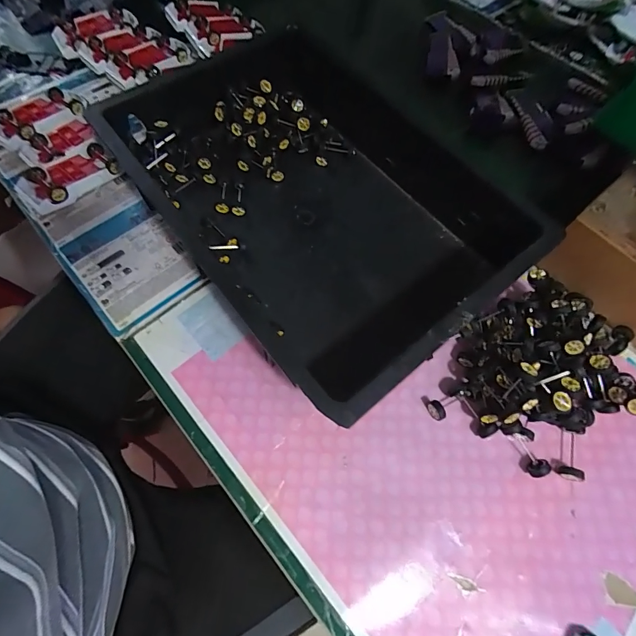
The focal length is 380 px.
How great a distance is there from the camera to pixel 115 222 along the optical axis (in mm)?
456

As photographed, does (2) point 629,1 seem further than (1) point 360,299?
Yes

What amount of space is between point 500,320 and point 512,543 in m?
0.208

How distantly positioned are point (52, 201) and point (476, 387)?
0.518 meters

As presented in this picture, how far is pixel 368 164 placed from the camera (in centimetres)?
51.1

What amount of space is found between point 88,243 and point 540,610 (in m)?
0.582

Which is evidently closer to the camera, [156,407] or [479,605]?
[479,605]

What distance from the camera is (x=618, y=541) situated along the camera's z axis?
37.4 cm

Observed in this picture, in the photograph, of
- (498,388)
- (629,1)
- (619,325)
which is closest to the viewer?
(498,388)

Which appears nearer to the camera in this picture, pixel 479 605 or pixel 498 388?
pixel 479 605

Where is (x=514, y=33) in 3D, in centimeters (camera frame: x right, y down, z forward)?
(36.0, -52.7, 68.8)

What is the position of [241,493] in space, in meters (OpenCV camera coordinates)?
(-0.073, 0.162, 0.359)

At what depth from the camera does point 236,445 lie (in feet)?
1.228

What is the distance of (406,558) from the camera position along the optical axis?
0.350 metres

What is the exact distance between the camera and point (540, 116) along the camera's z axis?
634 millimetres

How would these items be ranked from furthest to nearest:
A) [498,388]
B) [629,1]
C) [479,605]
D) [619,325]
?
[629,1]
[619,325]
[498,388]
[479,605]

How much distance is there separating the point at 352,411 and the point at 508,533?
0.664 feet

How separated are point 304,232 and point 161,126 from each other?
0.226m

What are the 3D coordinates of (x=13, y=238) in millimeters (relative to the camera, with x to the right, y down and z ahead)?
(-994, -260, 1160)

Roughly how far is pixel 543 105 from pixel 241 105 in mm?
497

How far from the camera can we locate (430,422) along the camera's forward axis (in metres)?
0.401

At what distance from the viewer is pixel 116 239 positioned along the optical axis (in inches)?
17.63

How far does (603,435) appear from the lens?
0.405 m
